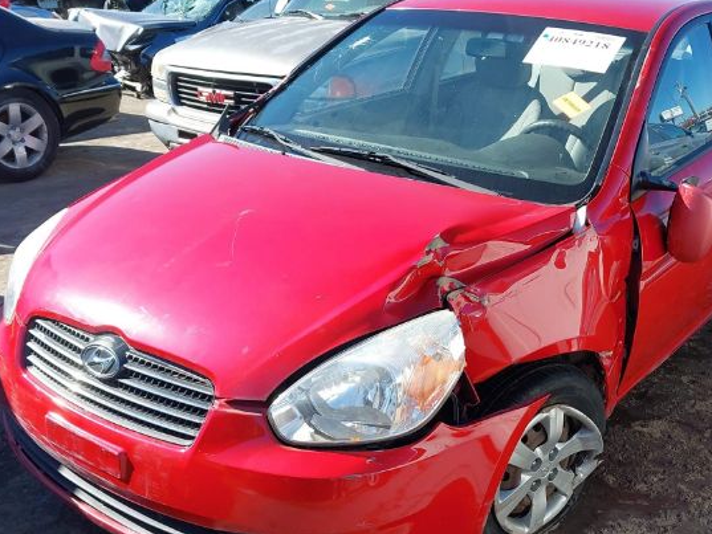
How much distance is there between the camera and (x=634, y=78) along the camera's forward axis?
124 inches

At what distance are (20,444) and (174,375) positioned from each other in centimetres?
78

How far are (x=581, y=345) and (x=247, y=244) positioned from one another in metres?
1.08

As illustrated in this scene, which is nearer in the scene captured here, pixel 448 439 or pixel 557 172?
pixel 448 439

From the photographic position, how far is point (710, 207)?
9.70 feet

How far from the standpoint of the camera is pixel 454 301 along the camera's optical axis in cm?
238

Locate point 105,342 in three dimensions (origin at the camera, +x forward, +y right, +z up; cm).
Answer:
(244, -68, -21)

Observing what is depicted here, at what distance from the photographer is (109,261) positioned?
8.77 ft

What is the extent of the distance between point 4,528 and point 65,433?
70 centimetres

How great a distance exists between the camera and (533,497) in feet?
8.91

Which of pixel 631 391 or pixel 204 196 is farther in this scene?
pixel 631 391

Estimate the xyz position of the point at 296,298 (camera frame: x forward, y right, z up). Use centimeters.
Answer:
(238, -16, -9)

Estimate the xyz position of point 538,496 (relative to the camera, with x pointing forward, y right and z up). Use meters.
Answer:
(2.72, 0.58, -0.73)

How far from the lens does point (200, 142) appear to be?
359 centimetres

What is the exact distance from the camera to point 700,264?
3537mm

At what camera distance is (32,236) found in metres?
3.09

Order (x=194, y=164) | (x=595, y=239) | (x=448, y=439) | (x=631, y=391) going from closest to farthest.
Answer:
(x=448, y=439) → (x=595, y=239) → (x=194, y=164) → (x=631, y=391)

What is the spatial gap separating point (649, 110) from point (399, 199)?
1020 mm

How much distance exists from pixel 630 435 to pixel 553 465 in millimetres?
986

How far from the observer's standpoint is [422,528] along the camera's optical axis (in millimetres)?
2284

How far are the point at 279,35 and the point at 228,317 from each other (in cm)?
528

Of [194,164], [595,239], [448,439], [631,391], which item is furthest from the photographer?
[631,391]

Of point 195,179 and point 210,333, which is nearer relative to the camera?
point 210,333
